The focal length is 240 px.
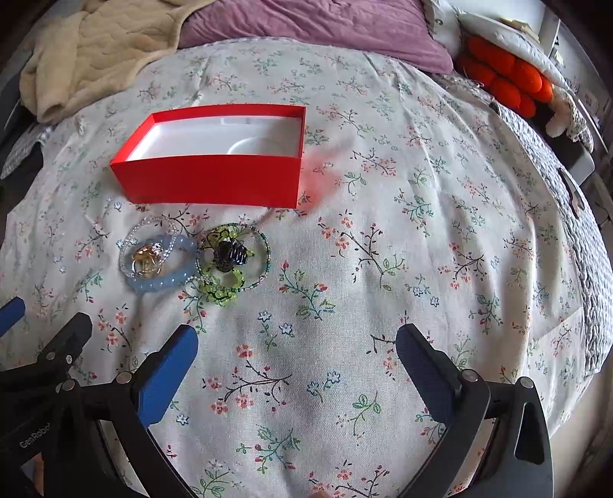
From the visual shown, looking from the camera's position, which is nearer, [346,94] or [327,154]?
[327,154]

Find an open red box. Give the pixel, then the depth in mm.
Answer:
[215,179], 177 mm

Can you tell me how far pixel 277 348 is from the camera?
15.4 cm

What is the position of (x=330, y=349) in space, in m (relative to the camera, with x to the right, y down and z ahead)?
(0.021, 0.062, 0.152)

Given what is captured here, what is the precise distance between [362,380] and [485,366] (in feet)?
0.39

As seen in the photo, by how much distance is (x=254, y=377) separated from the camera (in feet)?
0.47

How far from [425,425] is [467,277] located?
5.40 inches

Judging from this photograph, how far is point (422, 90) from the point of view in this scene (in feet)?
1.02

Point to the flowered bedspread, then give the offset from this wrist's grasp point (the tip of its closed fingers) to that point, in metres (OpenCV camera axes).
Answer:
(421, 229), offset (0.115, -0.065, 0.074)

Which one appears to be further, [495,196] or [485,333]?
[495,196]

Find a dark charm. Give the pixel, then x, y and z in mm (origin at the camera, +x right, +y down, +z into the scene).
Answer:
(227, 252), at (-53, -5, 168)

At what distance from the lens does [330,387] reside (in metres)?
0.14

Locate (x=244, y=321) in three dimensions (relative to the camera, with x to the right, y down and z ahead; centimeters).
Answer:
(-4.0, 4.5, 16.3)

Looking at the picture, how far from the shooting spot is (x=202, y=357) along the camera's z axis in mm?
145

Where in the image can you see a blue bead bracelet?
[161,281]

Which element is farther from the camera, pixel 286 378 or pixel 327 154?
pixel 327 154

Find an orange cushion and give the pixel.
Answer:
[503,83]

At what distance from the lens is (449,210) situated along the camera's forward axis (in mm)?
218

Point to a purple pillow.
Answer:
(314, 30)

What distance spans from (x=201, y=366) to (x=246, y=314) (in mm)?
51

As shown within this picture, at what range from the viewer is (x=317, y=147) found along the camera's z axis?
0.815 feet

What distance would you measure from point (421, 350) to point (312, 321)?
0.09 m

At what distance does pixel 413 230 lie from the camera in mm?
202
